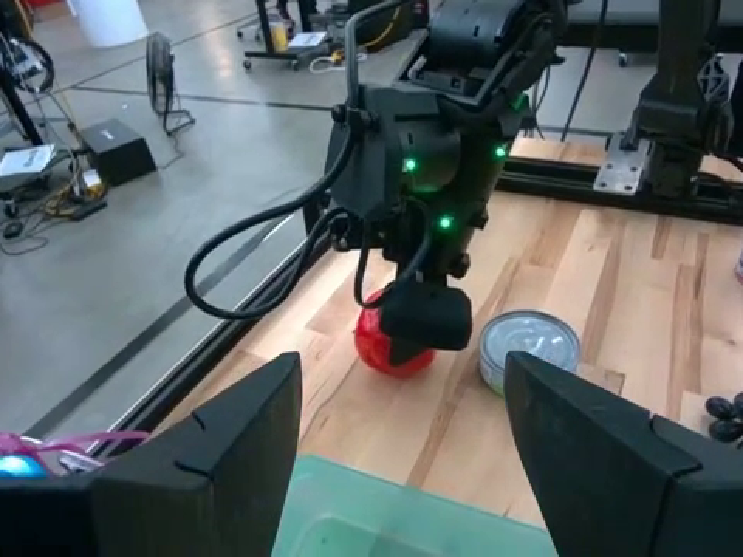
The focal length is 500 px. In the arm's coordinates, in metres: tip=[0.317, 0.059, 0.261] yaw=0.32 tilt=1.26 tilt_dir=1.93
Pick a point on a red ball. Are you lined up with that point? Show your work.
Red ball: at (367, 341)
Spot straight below the gripper: below the picture
Gap right in the picture ≈ -0.033 m
Gap up in the picture ≈ 0.240 m
Picture right, in the arm's axes = (cos(yaw), sin(yaw)) = (cos(0.32), sin(0.32)) = (0.949, 0.315)
Picture up, in the arm's axes = (-sin(yaw), cos(yaw)) = (-0.315, 0.949)
Move = gap right × picture right + gap up × picture up = -0.033 × (0.949, 0.315) + 0.240 × (-0.315, 0.949) = (-0.107, 0.217) m
Target = tip + move = (0.317, 0.059) + (-0.107, 0.217) = (0.210, 0.276) m
Length of the move = √((-0.107)² + 0.217²) = 0.242 m
Lined up (within 0.02 m)? 0.242 ≥ 0.02, so no
